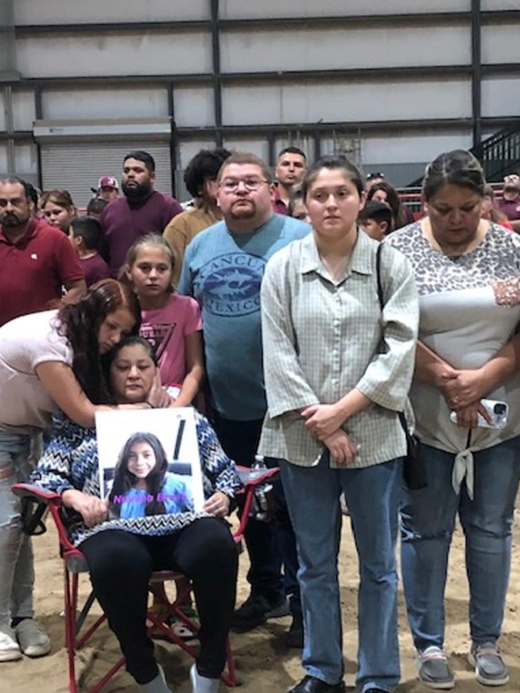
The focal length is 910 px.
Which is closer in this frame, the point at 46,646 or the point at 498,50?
the point at 46,646

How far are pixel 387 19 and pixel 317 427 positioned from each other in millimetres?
13243

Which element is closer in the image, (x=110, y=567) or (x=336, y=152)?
(x=110, y=567)

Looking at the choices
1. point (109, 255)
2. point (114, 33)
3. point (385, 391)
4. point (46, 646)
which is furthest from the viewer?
point (114, 33)

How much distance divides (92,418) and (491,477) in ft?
3.85

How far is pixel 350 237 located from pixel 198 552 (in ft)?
3.12

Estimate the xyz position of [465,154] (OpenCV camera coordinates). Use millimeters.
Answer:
(554, -518, 2473)

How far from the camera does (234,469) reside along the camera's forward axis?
282 centimetres

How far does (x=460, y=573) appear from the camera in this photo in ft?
12.2

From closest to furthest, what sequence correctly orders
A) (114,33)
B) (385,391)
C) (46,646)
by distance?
(385,391) < (46,646) < (114,33)

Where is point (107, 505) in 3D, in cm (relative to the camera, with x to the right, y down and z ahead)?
(-44, 45, 259)

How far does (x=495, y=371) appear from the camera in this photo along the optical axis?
2.52 meters

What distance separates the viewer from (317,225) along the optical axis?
95.7 inches

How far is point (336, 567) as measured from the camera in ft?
8.34

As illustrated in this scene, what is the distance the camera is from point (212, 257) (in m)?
2.96

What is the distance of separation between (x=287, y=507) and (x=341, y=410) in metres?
0.49

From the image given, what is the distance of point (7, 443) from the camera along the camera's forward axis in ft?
9.57

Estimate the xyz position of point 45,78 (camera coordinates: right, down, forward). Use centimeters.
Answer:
(-338, -422, 1432)

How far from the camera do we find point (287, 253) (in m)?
2.49

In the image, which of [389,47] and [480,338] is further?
[389,47]

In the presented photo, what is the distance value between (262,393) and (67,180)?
12300 millimetres

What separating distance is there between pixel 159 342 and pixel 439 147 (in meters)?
12.6

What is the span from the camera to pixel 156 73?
14.4 m
